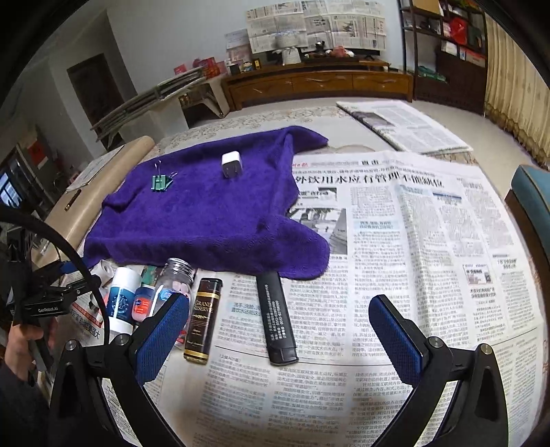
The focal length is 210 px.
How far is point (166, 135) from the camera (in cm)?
131.6
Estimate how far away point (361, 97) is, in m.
1.564
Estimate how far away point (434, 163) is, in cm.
24.2
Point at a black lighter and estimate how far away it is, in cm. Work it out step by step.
Position in the image: (277, 320)
Edges: (262, 321), (289, 316)
Size in the image = sqrt((289 - 262)^2 + (321 - 316)^2) = 27 px
Actual size: about 2.1 cm
Depth = focal length * actual size / size in the image = 210 * 2.1 / 27 = 16.3 cm
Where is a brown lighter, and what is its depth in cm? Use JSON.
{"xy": [203, 320], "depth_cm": 16.4}
